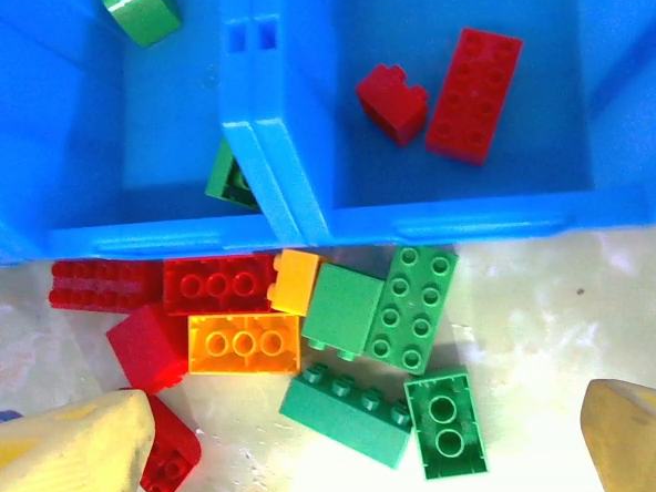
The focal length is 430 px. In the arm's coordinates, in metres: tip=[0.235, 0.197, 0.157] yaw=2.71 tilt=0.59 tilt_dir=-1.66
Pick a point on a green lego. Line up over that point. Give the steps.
Green lego: at (410, 308)
Going straight down, the gripper lands at: (420, 339)
Error right in the picture ≈ -0.005 m
Error up in the picture ≈ 0.015 m
Picture right, in the arm's axes = (cos(yaw), sin(yaw)) = (cos(2.71), sin(2.71)) = (-0.908, 0.418)
Picture up, in the arm's axes = (-sin(yaw), cos(yaw)) = (-0.418, -0.908)
Move = error right × picture right + error up × picture up = -0.005 × (-0.908, 0.418) + 0.015 × (-0.418, -0.908) = (-0.002, -0.016) m
Target = tip + move = (0.235, 0.197) + (-0.002, -0.016) = (0.233, 0.181) m
Length of the move = √((-0.002)² + (-0.016)²) = 0.016 m
Lined up already (within 0.02 m)? 0.016 < 0.02, so yes
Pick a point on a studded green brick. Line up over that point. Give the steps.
Studded green brick: at (346, 295)
Going straight down, the gripper lands at: (420, 339)
Error right in the picture ≈ -0.035 m
Error up in the picture ≈ 0.023 m
Picture right, in the arm's axes = (cos(yaw), sin(yaw)) = (cos(2.71), sin(2.71)) = (-0.908, 0.418)
Picture up, in the arm's axes = (-sin(yaw), cos(yaw)) = (-0.418, -0.908)
Move = error right × picture right + error up × picture up = -0.035 × (-0.908, 0.418) + 0.023 × (-0.418, -0.908) = (0.022, -0.036) m
Target = tip + move = (0.235, 0.197) + (0.022, -0.036) = (0.257, 0.161) m
Length of the move = √(0.022² + (-0.036)²) = 0.042 m
Lined up already (within 0.02 m)? 0.042 ≥ 0.02, so no
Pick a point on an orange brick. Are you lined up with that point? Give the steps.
Orange brick: at (227, 342)
Going straight down, the gripper lands at: (420, 339)
Error right in the picture ≈ -0.103 m
Error up in the picture ≈ -0.002 m
Picture right, in the arm's axes = (cos(yaw), sin(yaw)) = (cos(2.71), sin(2.71)) = (-0.908, 0.418)
Picture up, in the arm's axes = (-sin(yaw), cos(yaw)) = (-0.418, -0.908)
Move = error right × picture right + error up × picture up = -0.103 × (-0.908, 0.418) + (-0.002) × (-0.418, -0.908) = (0.094, -0.041) m
Target = tip + move = (0.235, 0.197) + (0.094, -0.041) = (0.329, 0.156) m
Length of the move = √(0.094² + (-0.041)²) = 0.103 m
Lined up (within 0.02 m)? 0.103 ≥ 0.02, so no
